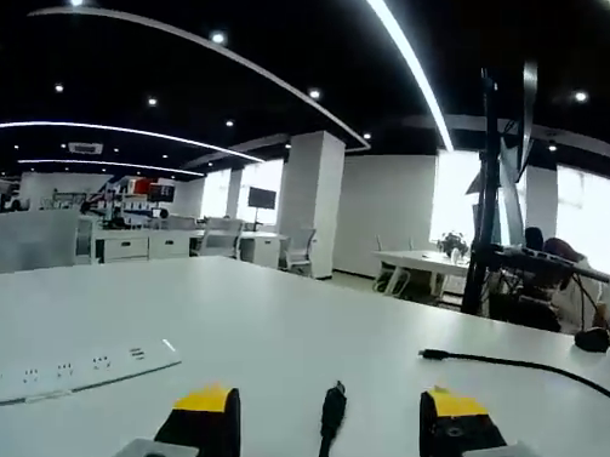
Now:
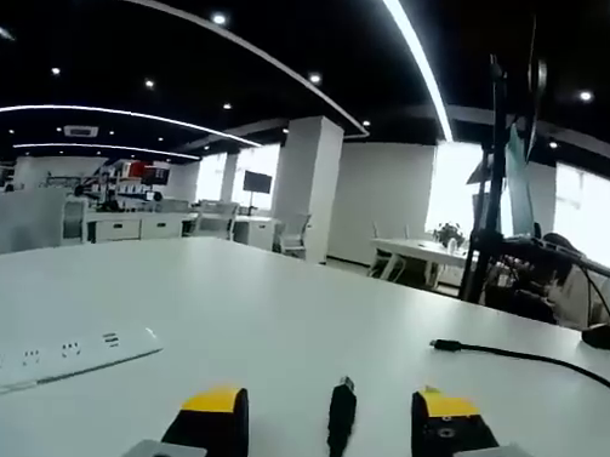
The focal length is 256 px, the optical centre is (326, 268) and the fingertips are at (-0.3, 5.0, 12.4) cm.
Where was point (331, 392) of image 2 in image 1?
[325, 395]
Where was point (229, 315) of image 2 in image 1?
[238, 331]
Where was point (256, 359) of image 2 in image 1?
[263, 368]
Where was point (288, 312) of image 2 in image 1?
[291, 327]
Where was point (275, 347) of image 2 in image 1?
[280, 358]
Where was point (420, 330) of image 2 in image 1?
[413, 340]
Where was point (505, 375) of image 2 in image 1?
[492, 379]
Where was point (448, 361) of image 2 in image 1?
[436, 368]
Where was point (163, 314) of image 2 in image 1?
[178, 331]
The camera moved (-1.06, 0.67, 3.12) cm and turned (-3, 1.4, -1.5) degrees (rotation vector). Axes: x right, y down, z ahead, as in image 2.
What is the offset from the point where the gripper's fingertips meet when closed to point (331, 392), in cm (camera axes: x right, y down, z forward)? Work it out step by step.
Match in image 1: (325, 395)
Lens distortion: too large to triangulate
Estimated depth ≈ 16.1 cm
Right of the camera ≈ 0.4 cm
Down from the camera ≈ 8.5 cm
Offset = (right, down, depth) − fingertips = (0.4, 8.5, 16.1) − (-0.3, 5.0, 12.4) = (0.7, 3.5, 3.7) cm
Would the fingertips close on that exact spot? no
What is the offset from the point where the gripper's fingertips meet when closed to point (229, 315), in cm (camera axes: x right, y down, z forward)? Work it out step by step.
Match in image 1: (238, 331)
Lens distortion: small
Corrected for the turn = (238, 331) rotated by (3, -1.4, 1.5) degrees = (231, 315)
Shift in x = 231 − 229 = 2 px, too small to triangulate
Estimated depth ≈ 26.1 cm
Right of the camera ≈ -10.5 cm
Down from the camera ≈ 5.1 cm
Offset = (right, down, depth) − fingertips = (-10.5, 5.1, 26.1) − (-0.3, 5.0, 12.4) = (-10.2, 0.1, 13.7) cm
Would the fingertips close on that exact spot? no
